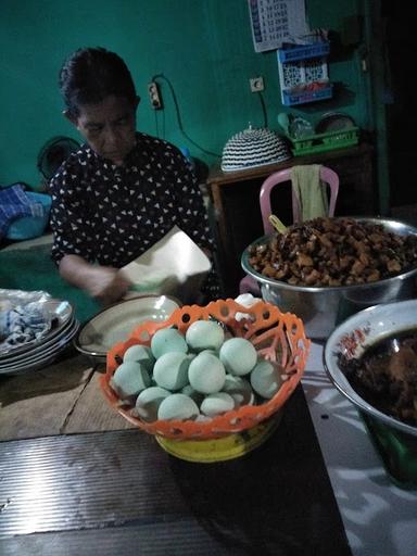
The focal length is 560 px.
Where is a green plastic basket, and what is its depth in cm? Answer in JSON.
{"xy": [325, 141], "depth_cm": 291.6}
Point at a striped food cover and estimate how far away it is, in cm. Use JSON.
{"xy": [254, 150], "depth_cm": 285.6}
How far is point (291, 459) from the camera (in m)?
1.19
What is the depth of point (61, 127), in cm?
326.0
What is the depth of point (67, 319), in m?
1.53
